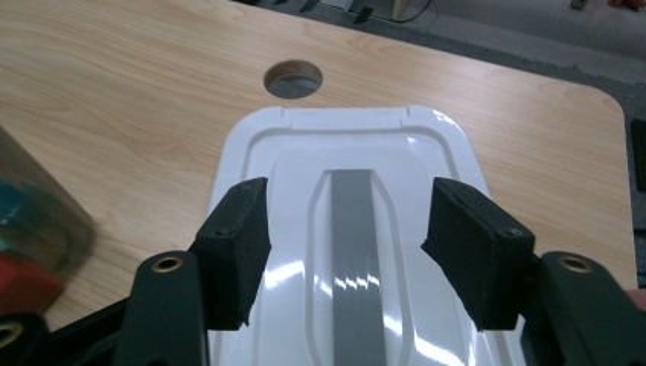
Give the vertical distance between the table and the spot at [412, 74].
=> Relative to the table, the height of the spot at [412, 74] is 0.0 inches.
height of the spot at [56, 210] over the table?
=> Relative to the table, the height of the spot at [56, 210] is 1.2 inches.
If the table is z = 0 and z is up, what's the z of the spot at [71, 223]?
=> Relative to the table, the height of the spot at [71, 223] is 0.6 inches.
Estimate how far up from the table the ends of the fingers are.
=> The fingertips are 3.4 inches off the table.
